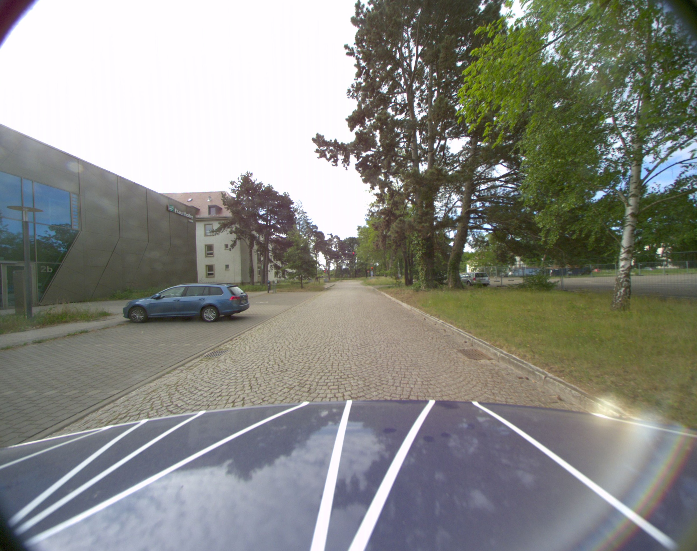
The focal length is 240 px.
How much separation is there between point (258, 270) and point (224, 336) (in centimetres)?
4317

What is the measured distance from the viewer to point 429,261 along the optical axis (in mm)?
16081

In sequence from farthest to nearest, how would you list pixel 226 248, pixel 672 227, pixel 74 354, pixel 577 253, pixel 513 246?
pixel 226 248, pixel 513 246, pixel 577 253, pixel 672 227, pixel 74 354

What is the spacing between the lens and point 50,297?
1491 centimetres

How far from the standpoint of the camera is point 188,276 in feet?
90.3

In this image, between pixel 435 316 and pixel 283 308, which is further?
pixel 283 308

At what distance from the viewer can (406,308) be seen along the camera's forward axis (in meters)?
11.9

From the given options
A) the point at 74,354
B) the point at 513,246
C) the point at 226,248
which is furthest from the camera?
the point at 226,248

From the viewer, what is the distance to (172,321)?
33.9 feet

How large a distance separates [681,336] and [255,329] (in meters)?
10.4

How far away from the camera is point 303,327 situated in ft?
27.6

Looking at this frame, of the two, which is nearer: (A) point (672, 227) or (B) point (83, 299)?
(A) point (672, 227)

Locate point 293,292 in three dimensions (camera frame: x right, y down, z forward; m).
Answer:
(-6.52, 1.60, 28.26)

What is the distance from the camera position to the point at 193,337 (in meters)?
7.62

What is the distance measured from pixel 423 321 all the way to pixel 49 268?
21.9 meters

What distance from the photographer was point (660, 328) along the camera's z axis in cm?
511

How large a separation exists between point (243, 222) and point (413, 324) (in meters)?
41.2

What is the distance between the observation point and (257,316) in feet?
37.3

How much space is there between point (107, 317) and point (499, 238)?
24.0 meters

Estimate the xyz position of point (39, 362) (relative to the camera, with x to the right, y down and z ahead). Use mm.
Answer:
(-6870, 1859, 5411)

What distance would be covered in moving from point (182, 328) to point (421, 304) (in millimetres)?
9655

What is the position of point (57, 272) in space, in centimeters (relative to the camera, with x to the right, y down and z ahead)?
(-1822, -37, 1523)

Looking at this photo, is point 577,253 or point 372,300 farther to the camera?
point 372,300
